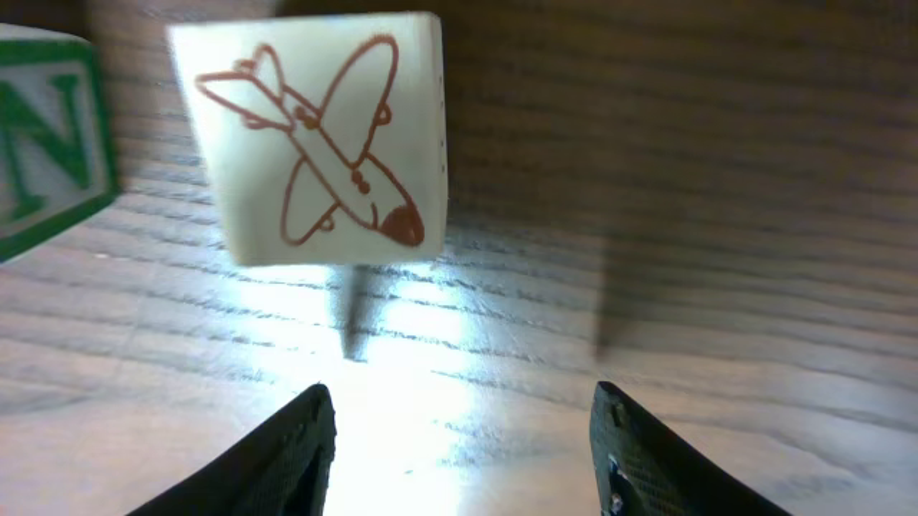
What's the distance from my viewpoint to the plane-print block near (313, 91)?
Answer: 5.3 cm.
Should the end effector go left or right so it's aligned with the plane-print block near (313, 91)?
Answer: Left.
